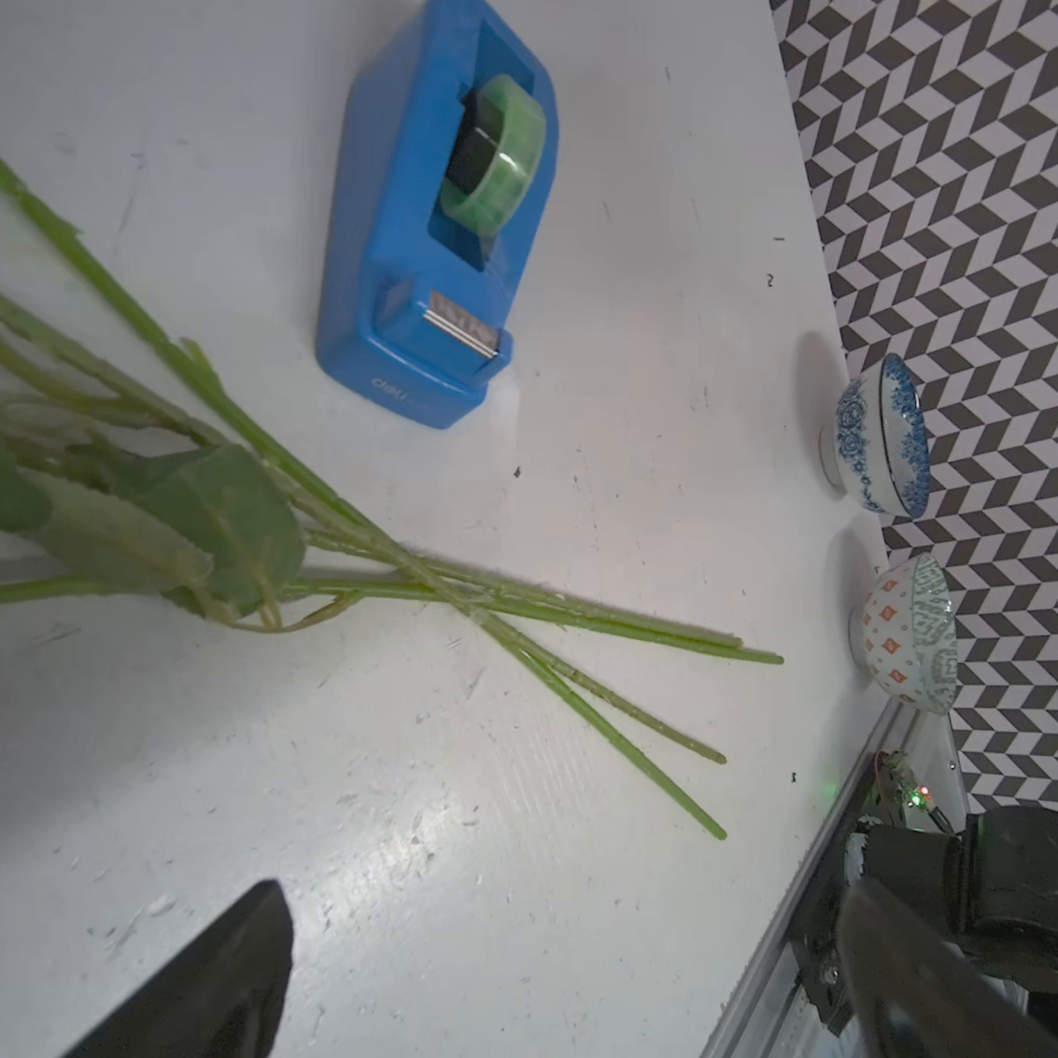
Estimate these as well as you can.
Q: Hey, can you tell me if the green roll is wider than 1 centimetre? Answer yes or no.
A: yes
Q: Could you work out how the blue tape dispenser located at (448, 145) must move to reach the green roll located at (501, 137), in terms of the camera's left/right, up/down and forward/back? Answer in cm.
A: right: 1.5 centimetres; up: 0.0 centimetres; back: 0.2 centimetres
